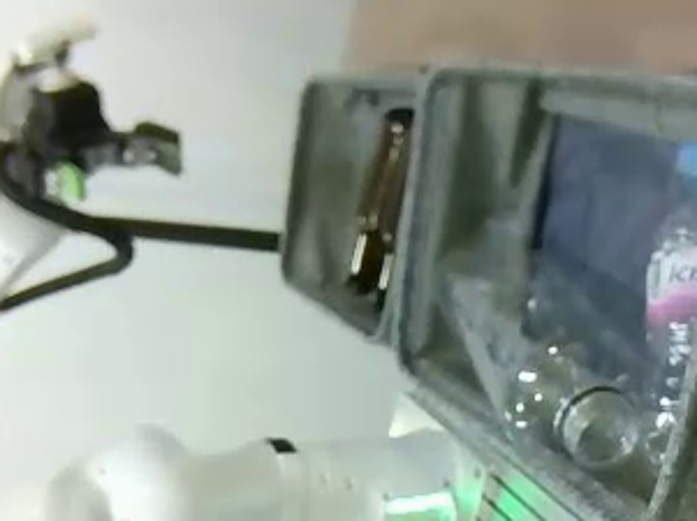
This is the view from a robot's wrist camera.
(1) Need depth of pixel [184, 47] from the camera. I need it in centimeters.
Solution: 133 cm.
(2) What's the depth to pixel [149, 248], in centimeters?
Solution: 145 cm.
(3) Out of pixel [47, 434] and pixel [109, 75], which one is the farther away?
Solution: Pixel [47, 434], it's more distant.
(4) What's the front-to-back distance from pixel [103, 515] to pixel [128, 343], relative to the camera, in centimeters?
Solution: About 72 cm.
(5) For this image, determine the depth of pixel [246, 508]. I need it in centimeters.
Solution: Its depth is about 87 cm.
(6) distance pixel [103, 515] and pixel [47, 434]
I need it in centimeters.
Solution: Straight line: 87 cm.
(7) Report the point-to-point distance between pixel [149, 248] and pixel [246, 508]. I need it in centimeters.
Solution: Roughly 68 cm.
